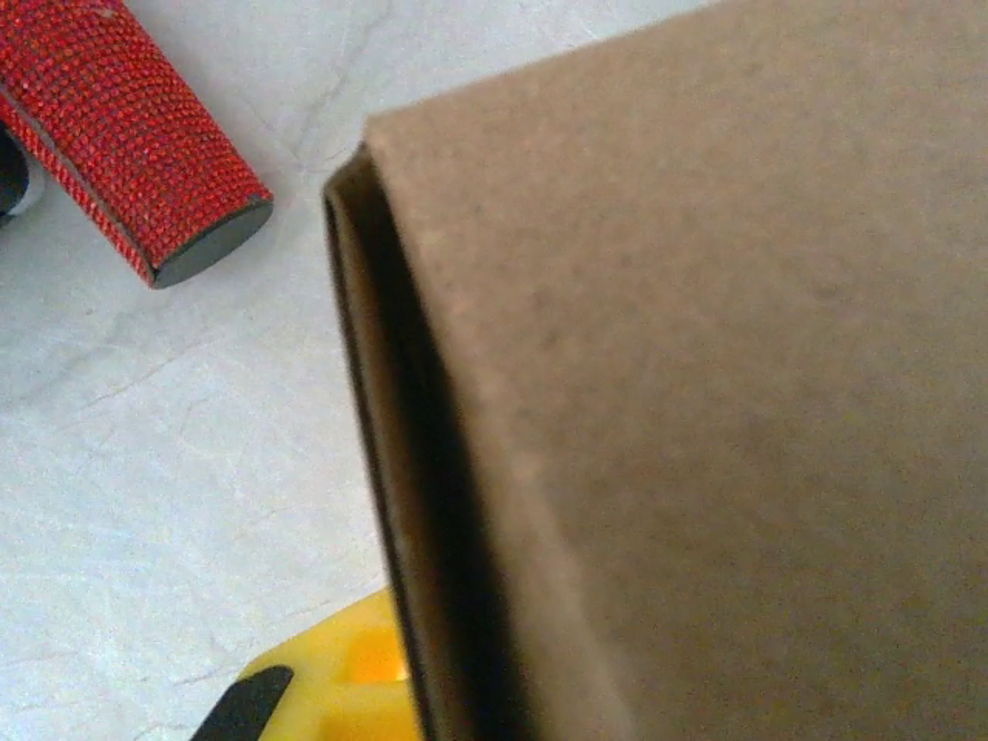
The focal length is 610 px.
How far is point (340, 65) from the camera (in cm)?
16.7
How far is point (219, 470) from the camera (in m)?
0.188
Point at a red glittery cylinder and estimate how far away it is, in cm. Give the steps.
Pixel: (94, 99)
Endpoints: (53, 174), (178, 76)
Size in the image = sqrt((178 - 53)^2 + (174 - 76)^2) = 159 px
Physical size ≈ 3.7 cm
Depth = focal length * physical size / size in the image = 610 * 3.7 / 159 = 14.2 cm
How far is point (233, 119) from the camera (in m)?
0.169
